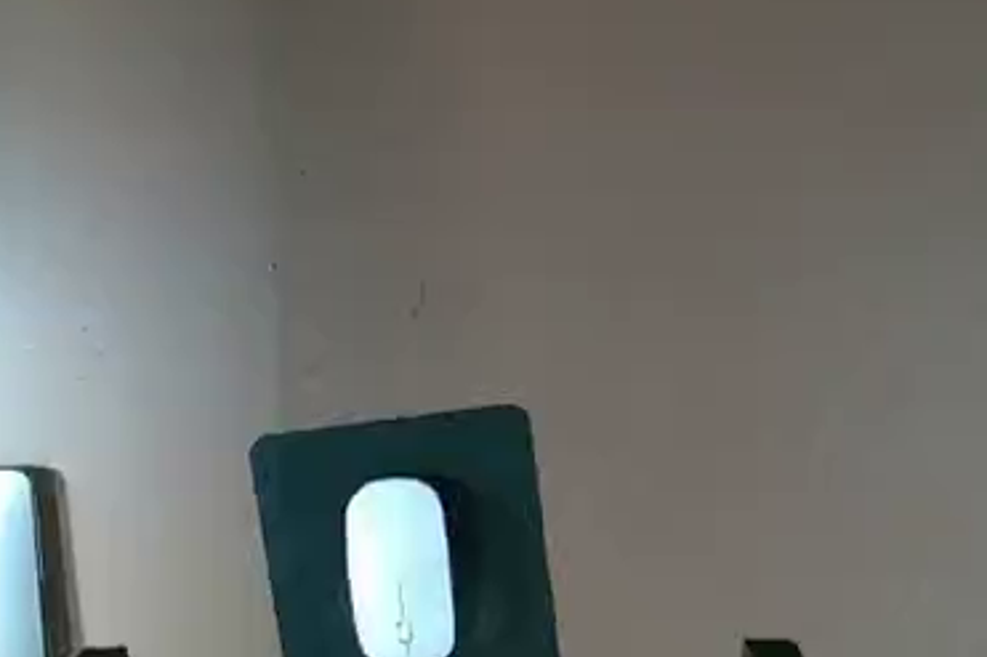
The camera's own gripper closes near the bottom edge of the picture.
- gripper approach distance the mouse at (400, 570): 16.4 inches
- the mouse at (400, 570) left or right of hand: left
